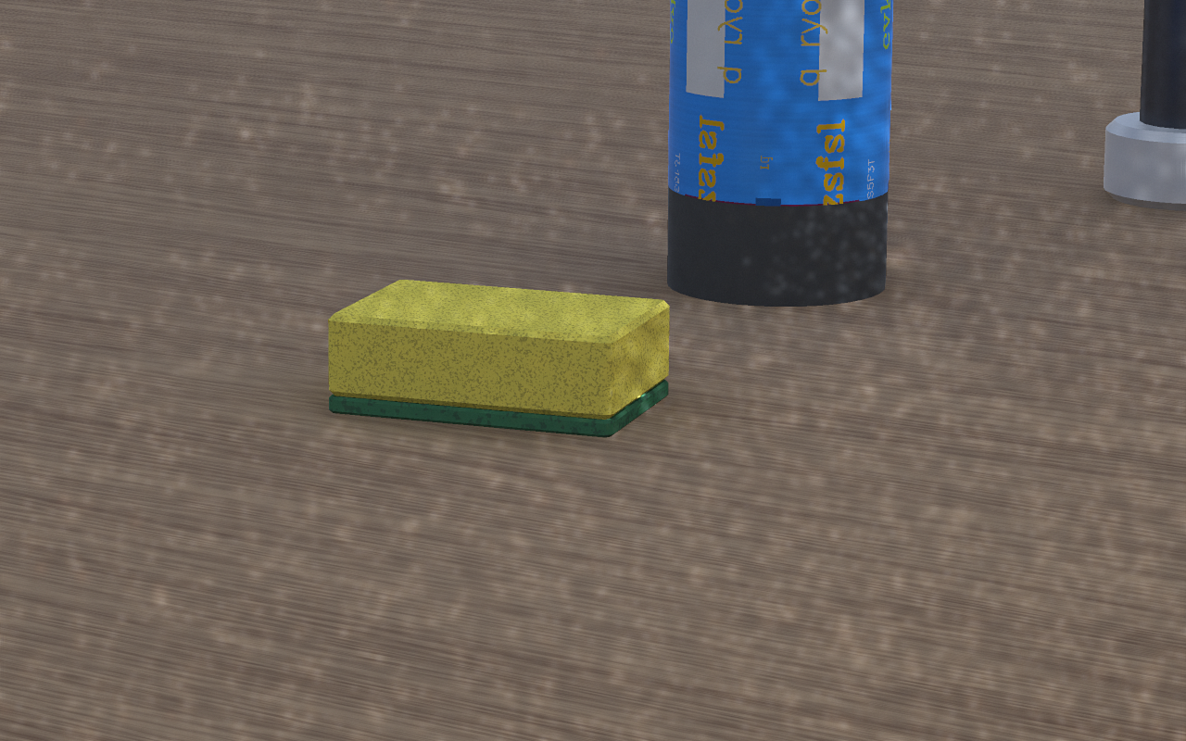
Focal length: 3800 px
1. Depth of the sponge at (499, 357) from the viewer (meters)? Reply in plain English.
1.28 m, roughly.
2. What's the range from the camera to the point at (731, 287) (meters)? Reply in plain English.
Roughly 1.49 m.
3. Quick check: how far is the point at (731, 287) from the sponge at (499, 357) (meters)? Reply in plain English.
Looks like 0.22 m.
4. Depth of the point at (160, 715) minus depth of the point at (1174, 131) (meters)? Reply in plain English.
-0.71 m.
